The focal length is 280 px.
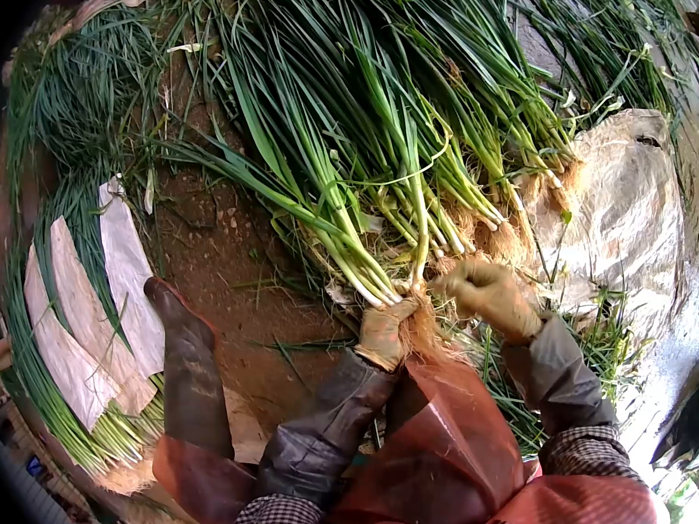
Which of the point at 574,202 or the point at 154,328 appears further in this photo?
the point at 154,328

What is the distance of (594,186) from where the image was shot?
18.31 inches

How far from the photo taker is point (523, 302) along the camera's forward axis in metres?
0.281

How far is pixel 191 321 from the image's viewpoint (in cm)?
55.9

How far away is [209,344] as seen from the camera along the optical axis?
0.563 metres

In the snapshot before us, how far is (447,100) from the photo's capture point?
44.7cm

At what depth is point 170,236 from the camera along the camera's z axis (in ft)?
1.876

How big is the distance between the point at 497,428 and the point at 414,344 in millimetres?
181

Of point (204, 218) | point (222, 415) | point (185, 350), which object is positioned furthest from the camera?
point (204, 218)

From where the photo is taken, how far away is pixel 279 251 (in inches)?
21.78

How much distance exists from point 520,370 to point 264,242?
0.496m

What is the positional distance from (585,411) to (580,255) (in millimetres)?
434

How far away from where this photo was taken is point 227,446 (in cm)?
38.5

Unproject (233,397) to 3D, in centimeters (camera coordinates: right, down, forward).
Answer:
(-31.4, 34.9, 63.1)

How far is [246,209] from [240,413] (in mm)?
531

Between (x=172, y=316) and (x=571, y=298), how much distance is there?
0.919 metres

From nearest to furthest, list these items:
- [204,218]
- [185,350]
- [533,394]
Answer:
[533,394]
[185,350]
[204,218]

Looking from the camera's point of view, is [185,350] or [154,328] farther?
[154,328]

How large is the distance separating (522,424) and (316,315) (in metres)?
0.613

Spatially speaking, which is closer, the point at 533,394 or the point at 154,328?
the point at 533,394

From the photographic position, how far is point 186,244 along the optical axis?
57.1 cm

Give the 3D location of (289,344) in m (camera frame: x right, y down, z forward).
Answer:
(-0.138, 0.181, 0.601)

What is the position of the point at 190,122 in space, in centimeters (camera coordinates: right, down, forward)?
(-37.6, -31.8, 51.6)
